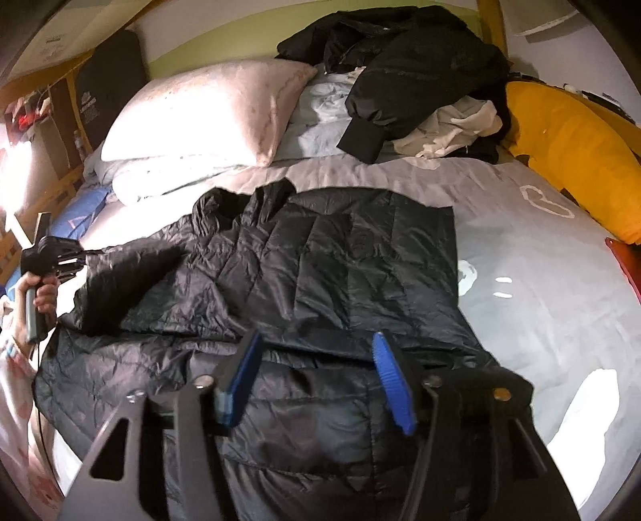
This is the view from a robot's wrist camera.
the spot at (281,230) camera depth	12 inches.
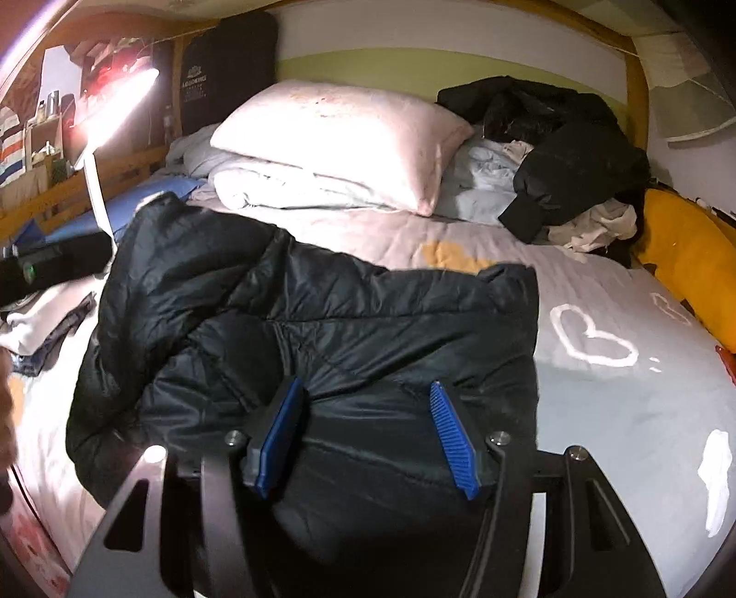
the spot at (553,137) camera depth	18 inches.
